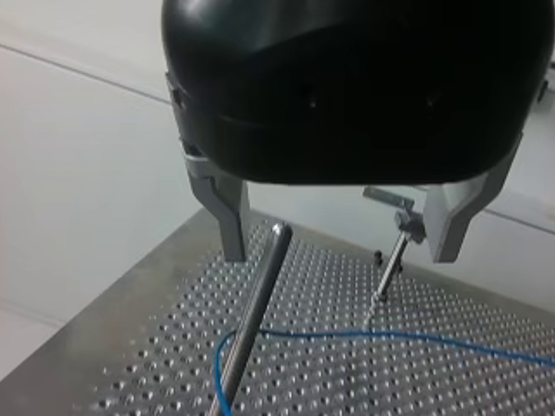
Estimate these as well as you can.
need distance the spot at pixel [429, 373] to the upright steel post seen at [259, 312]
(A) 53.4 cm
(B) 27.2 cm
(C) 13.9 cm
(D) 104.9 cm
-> B
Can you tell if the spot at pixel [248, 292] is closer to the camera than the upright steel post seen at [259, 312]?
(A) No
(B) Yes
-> A
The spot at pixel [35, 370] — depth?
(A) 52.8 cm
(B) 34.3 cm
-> B
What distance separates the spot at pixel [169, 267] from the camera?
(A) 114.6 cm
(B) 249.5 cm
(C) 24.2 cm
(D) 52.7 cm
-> D
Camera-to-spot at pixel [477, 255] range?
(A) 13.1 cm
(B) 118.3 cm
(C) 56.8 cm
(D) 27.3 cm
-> B
